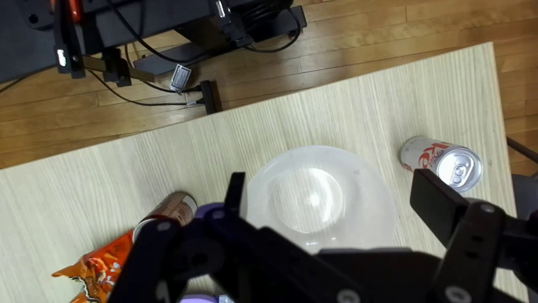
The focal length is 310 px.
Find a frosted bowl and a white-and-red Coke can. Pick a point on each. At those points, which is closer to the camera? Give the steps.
Frosted bowl: pixel (311, 202), depth ≈ 47.2 cm
White-and-red Coke can: pixel (425, 155), depth ≈ 38.4 cm
Compare the depths: 38.4 < 47.2
Closer to the camera: white-and-red Coke can
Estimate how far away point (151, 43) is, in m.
1.140
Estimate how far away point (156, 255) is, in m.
0.091
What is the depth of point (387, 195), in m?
0.402
